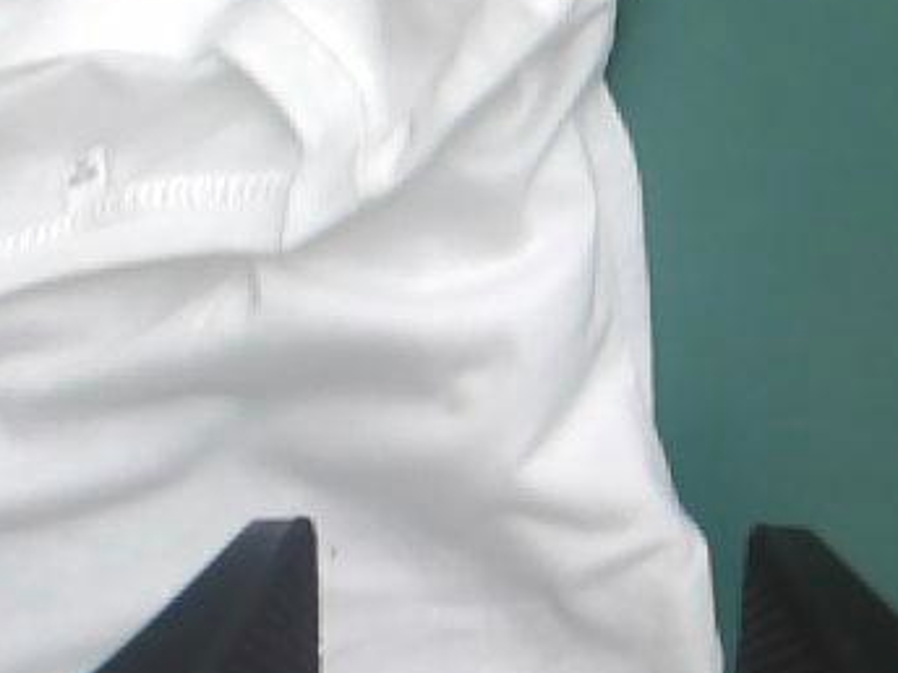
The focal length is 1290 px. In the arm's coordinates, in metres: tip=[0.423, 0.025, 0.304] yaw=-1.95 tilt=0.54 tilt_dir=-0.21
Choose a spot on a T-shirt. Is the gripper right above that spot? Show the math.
T-shirt: at (204, 340)
Going straight down, the gripper lands at: (597, 539)
Offset right in the image ≈ -0.100 m
Offset up in the image ≈ 0.048 m
Image right, in the arm's axes = (cos(yaw), sin(yaw)) = (cos(-1.95), sin(-1.95)) = (-0.370, -0.929)
Image up, in the arm's axes = (-sin(yaw), cos(yaw)) = (0.929, -0.370)
Move = offset right × image right + offset up × image up = -0.100 × (-0.370, -0.929) + 0.048 × (0.929, -0.370) = (0.082, 0.075) m
New position = tip + move = (0.423, 0.025) + (0.082, 0.075) = (0.505, 0.100) m
Distance to move = √(0.082² + 0.075²) = 0.111 m
Lined up (within 0.02 m)? 0.111 ≥ 0.02, so no
